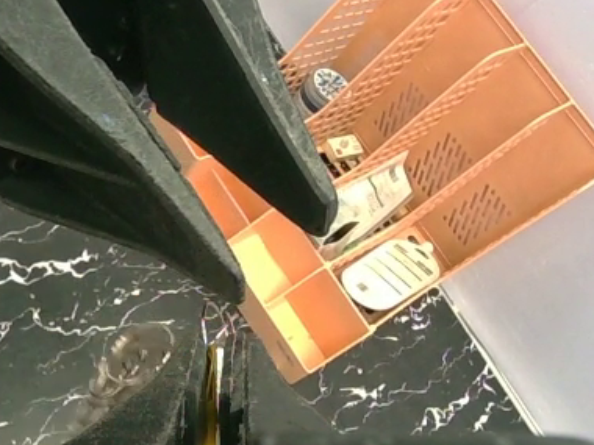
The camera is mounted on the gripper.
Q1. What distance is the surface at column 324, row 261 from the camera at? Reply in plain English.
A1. In this image, the depth of the surface at column 324, row 261 is roughly 64.7 centimeters.

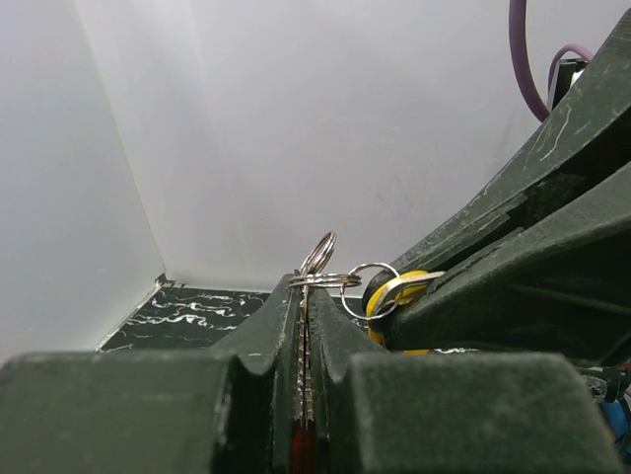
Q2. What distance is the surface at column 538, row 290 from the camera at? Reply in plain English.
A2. In this image, the depth of the surface at column 538, row 290 is roughly 10.7 centimeters.

